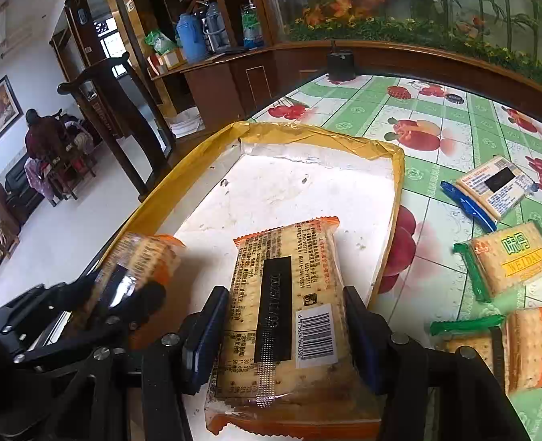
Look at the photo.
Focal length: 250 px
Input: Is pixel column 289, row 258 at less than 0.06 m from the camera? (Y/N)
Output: N
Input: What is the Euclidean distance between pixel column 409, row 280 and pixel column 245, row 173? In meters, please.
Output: 0.190 m
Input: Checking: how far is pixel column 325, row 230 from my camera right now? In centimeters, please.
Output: 13.8 cm
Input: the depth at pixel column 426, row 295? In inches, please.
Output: 5.3 in
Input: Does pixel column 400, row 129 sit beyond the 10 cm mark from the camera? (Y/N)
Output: Y
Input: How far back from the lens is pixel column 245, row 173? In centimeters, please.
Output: 26.0 cm
